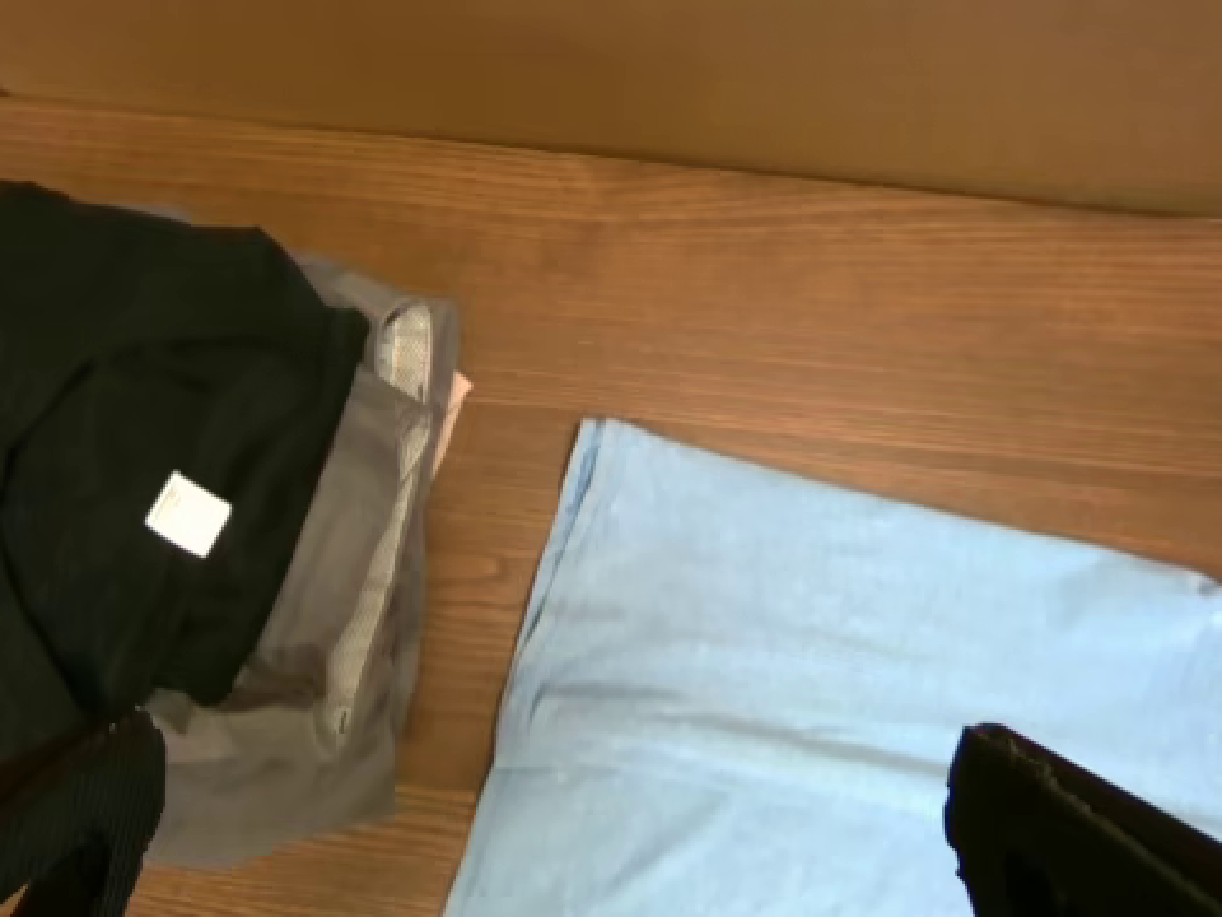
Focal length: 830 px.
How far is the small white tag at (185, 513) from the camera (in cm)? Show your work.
True span ≈ 3.0 cm
Endpoints: (159, 498), (218, 533)
Span in pixels = √((218 - 159)² + (533 - 498)²) = 69 px
Distance = focal length · true span / span in pixels = 830 · 3.0 / 69 = 36.1 cm
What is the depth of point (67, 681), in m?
0.34
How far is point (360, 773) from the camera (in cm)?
36.8
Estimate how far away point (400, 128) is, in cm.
51.0
